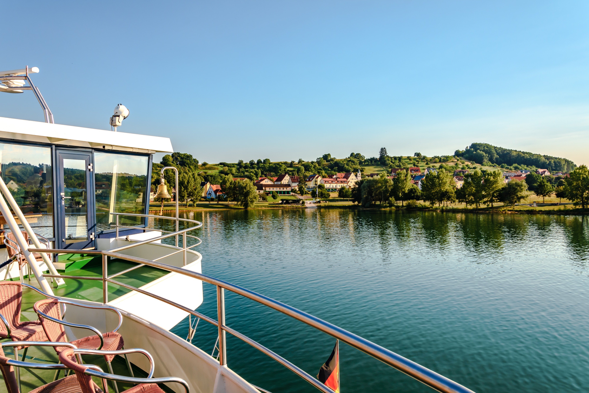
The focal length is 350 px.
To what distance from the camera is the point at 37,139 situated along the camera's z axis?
23.3 feet

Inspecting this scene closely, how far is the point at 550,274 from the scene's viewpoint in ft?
69.4

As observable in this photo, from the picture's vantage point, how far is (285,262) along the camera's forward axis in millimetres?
23859

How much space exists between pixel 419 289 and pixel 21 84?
57.4ft

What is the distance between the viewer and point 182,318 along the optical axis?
614 cm

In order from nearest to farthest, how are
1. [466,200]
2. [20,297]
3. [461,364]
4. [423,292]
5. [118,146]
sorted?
[20,297] < [118,146] < [461,364] < [423,292] < [466,200]

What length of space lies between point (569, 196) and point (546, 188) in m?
16.3

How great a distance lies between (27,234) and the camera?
650cm

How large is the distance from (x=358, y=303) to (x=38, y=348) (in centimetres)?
1304

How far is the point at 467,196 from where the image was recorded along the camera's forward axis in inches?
2813

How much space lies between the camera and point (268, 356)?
10.8 metres

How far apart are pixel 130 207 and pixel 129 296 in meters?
4.87

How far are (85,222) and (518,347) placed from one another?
13611mm

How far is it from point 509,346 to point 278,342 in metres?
7.73

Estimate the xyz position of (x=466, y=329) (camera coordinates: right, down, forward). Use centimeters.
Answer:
(635, 491, 1282)

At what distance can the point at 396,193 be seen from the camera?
79750 millimetres

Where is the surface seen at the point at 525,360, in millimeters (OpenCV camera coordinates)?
(7195, 5105, 10844)

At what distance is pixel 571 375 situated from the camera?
1027 cm

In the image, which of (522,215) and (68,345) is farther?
(522,215)

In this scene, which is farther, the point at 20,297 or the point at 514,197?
the point at 514,197

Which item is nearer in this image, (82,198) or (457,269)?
(82,198)

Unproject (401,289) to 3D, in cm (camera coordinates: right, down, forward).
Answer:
(544, 471, 1762)

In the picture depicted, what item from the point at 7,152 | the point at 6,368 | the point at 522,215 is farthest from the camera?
the point at 522,215
